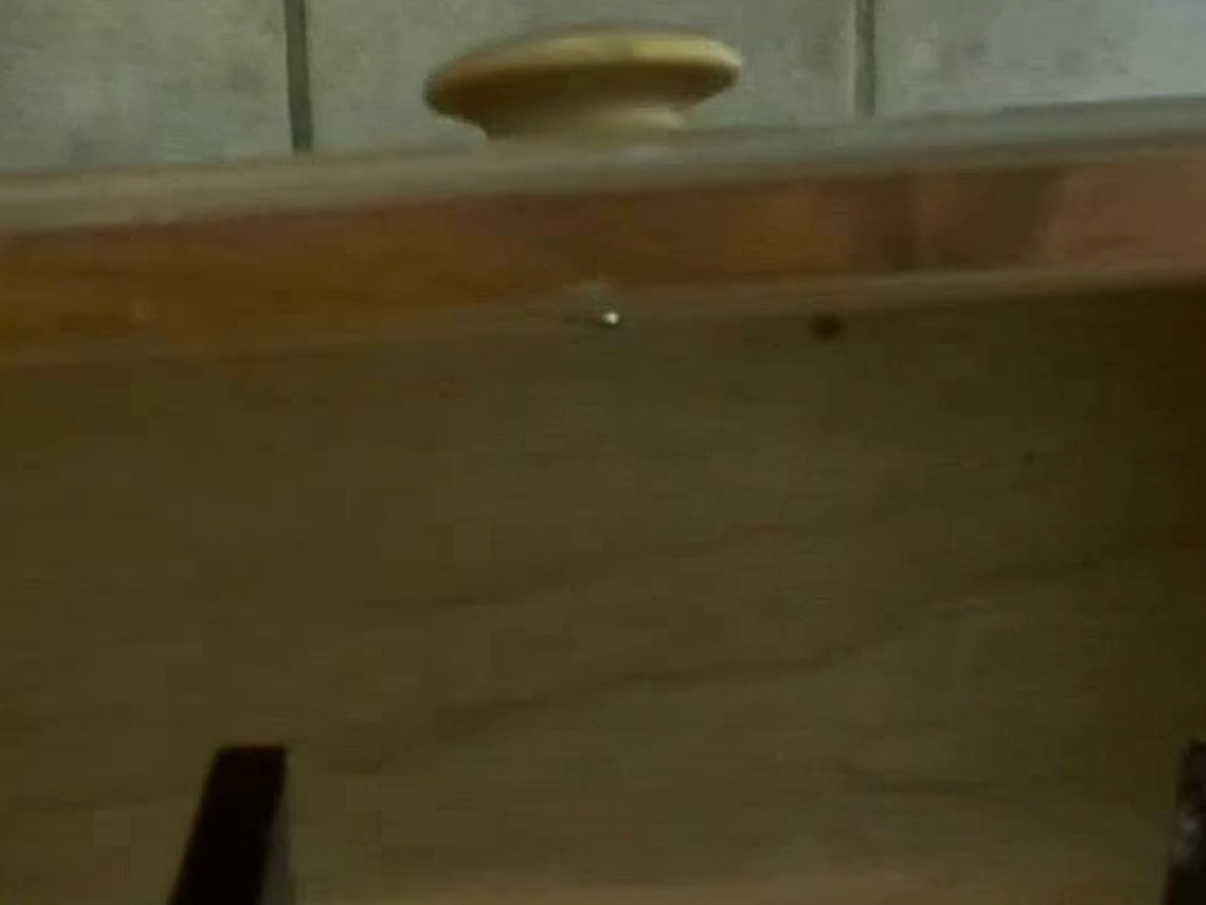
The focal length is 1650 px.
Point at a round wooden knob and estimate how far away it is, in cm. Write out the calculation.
Location: (591, 79)
Edges: (427, 87), (732, 81)
Apparent span = sqrt((732 - 427)^2 + (87 - 81)^2) = 305 px
Actual span: about 4.2 cm
Depth = focal length * actual span / apparent span = 1650 * 4.2 / 305 = 22.7 cm
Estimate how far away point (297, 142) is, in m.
0.89
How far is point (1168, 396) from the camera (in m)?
0.30
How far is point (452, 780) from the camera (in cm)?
30.4
